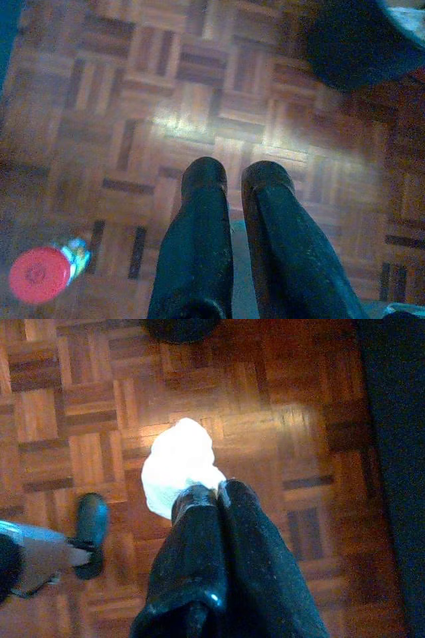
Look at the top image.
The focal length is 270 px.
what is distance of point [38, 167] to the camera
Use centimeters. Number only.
60.7
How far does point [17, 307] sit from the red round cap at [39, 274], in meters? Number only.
0.180
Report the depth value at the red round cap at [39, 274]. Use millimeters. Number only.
486
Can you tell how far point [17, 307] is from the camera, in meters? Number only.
0.580
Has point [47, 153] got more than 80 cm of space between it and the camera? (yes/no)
No.
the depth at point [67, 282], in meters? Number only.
0.505
